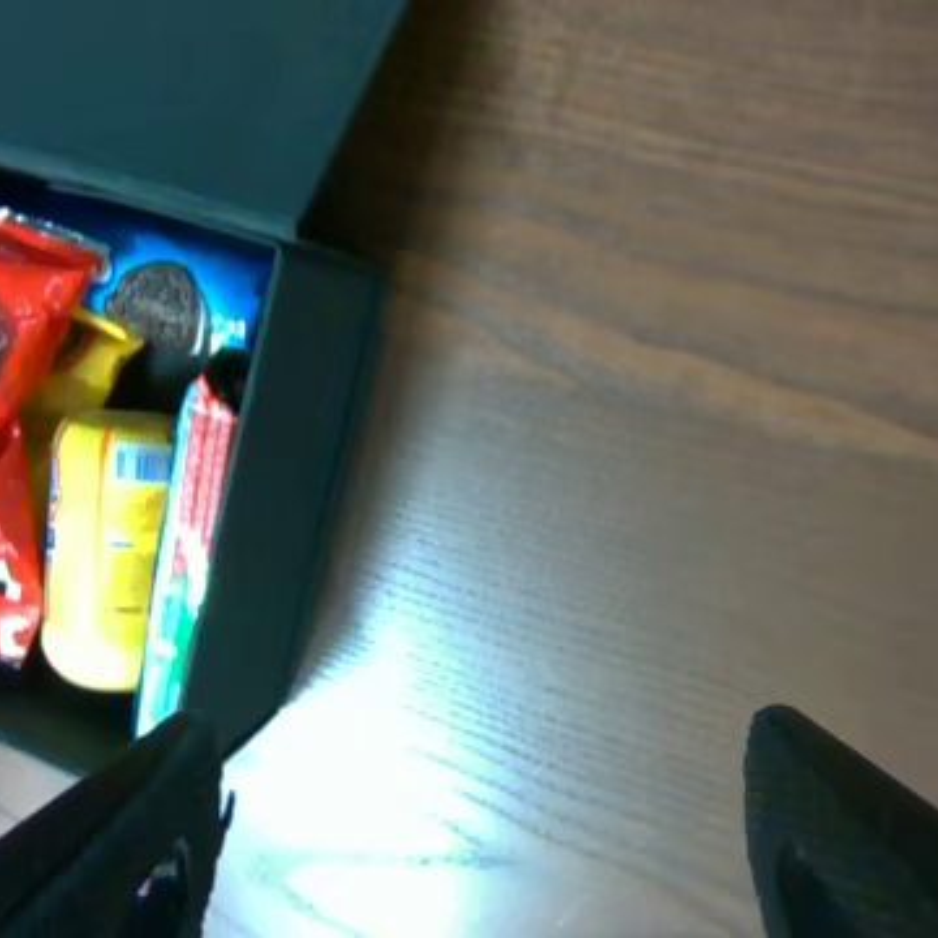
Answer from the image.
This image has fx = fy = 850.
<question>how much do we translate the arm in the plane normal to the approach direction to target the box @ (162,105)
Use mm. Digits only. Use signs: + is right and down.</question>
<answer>(-90, -65)</answer>
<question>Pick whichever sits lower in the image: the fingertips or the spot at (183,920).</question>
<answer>the spot at (183,920)</answer>
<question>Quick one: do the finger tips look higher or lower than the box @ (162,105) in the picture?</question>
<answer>lower</answer>
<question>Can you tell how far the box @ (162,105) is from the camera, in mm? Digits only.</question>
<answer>242</answer>
